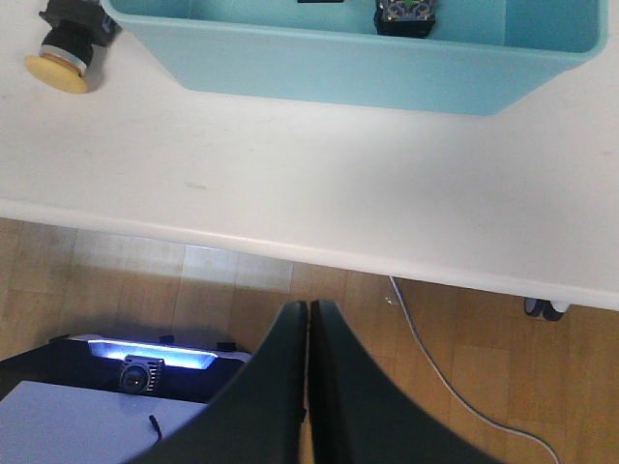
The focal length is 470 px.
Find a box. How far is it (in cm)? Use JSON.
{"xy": [488, 52], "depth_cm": 22.7}
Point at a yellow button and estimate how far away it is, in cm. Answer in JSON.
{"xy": [59, 74], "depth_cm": 31.2}
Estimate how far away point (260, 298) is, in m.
1.128
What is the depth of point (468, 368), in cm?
113.0
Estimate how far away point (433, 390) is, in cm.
111.4
